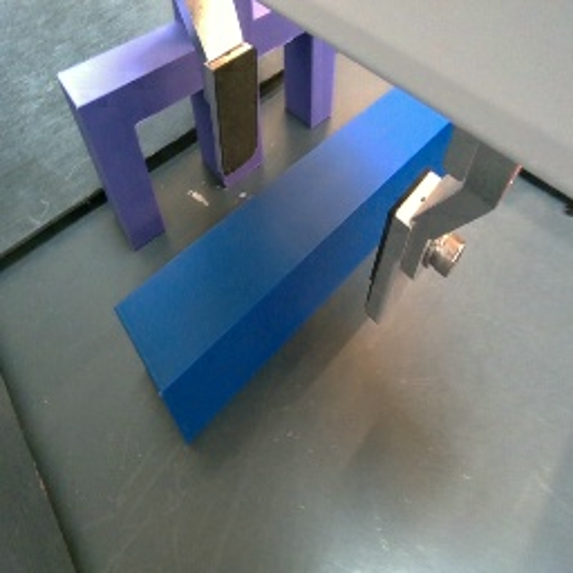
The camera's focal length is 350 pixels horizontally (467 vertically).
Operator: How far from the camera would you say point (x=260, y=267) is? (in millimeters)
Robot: 143 millimetres, roughly.
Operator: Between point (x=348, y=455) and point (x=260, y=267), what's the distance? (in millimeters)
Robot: ~68 millimetres
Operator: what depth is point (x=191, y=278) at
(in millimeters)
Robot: I'd estimate 141 millimetres.
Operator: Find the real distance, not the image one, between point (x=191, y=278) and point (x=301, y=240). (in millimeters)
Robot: They're about 47 millimetres apart.
